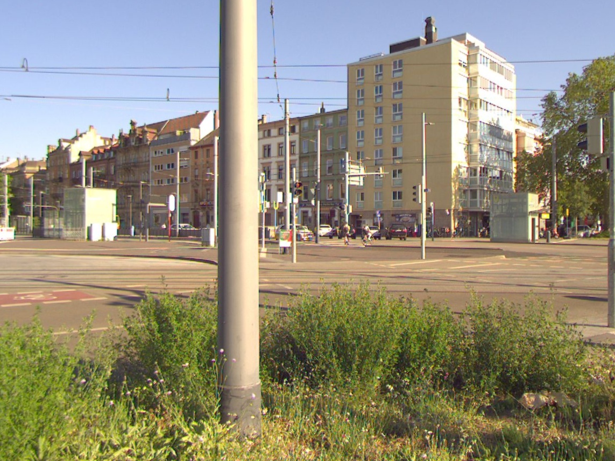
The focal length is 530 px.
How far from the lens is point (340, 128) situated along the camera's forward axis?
7354cm

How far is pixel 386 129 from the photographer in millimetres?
68314

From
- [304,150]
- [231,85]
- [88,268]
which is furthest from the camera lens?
[304,150]

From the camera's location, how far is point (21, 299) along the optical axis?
10.2 m

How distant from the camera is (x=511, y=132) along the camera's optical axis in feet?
254

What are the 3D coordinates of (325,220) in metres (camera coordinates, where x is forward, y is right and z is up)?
(75.35, 2.54, 1.40)

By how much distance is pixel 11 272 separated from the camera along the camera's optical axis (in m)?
15.1

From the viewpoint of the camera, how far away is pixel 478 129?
6576cm

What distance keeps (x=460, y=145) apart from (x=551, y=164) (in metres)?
13.8

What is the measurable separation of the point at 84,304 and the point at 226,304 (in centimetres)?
257

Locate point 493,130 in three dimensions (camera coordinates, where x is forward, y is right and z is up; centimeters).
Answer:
(6901, 2440, 1259)

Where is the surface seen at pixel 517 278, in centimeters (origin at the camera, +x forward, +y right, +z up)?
(1404, 559, -122)

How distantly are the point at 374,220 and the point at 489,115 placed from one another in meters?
19.9

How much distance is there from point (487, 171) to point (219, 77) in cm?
6921

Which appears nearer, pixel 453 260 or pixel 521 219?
pixel 453 260

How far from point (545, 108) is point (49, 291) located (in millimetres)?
65055

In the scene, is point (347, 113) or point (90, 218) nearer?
point (90, 218)

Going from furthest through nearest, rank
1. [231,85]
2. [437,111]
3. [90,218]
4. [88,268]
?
[437,111], [90,218], [88,268], [231,85]

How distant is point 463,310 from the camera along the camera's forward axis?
30.6ft

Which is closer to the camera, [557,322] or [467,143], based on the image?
[557,322]

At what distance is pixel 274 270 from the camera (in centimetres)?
1608

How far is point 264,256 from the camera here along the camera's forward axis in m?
22.8

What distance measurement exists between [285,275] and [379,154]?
5631 cm
